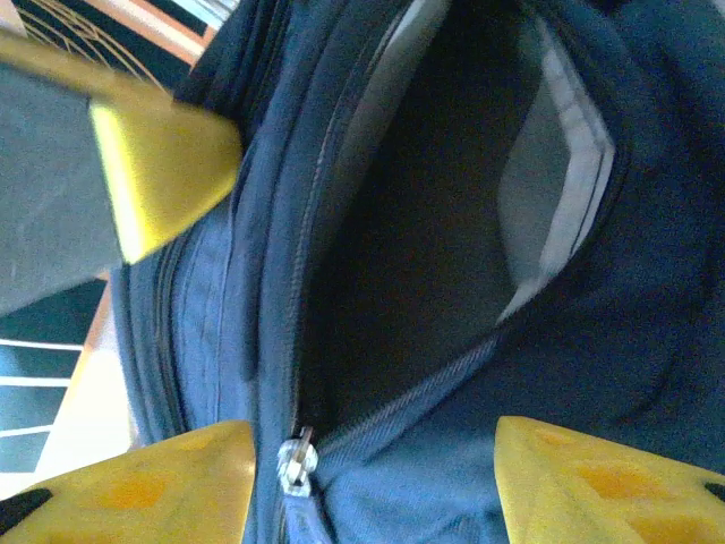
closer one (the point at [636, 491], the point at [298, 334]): the point at [636, 491]
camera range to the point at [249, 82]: 10.8 centimeters
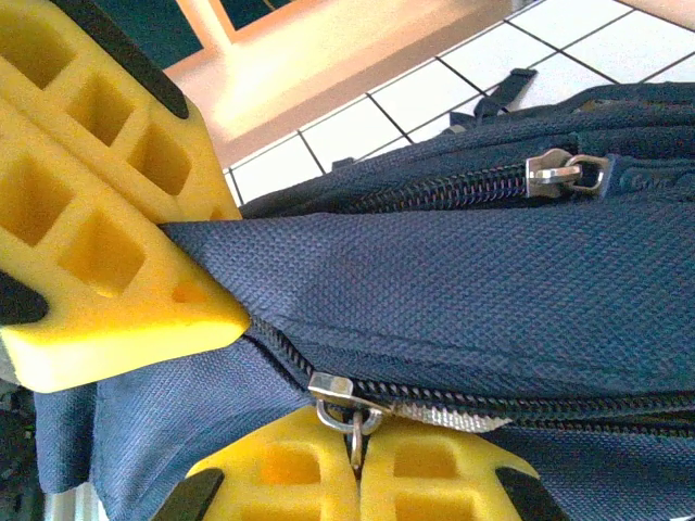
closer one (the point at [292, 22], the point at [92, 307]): the point at [92, 307]
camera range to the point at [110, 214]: 6.6 centimeters
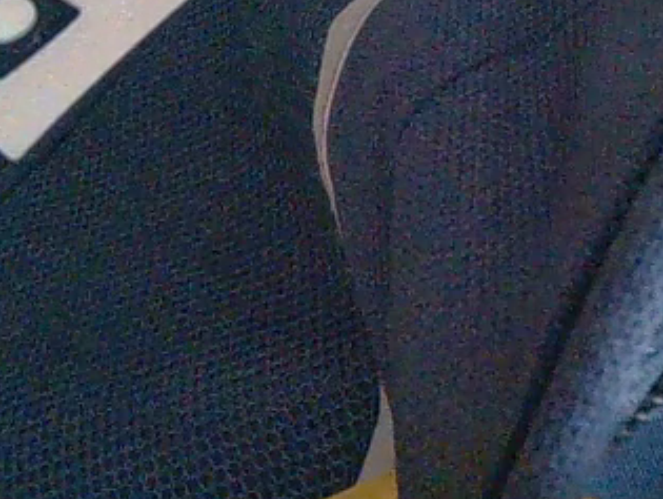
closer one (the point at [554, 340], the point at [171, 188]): the point at [554, 340]
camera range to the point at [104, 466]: 14.6 centimeters
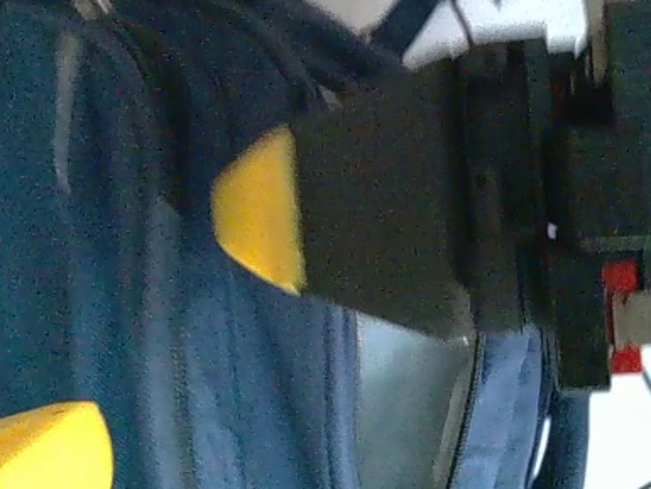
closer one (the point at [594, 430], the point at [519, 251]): the point at [519, 251]
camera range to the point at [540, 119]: 12.9 centimeters
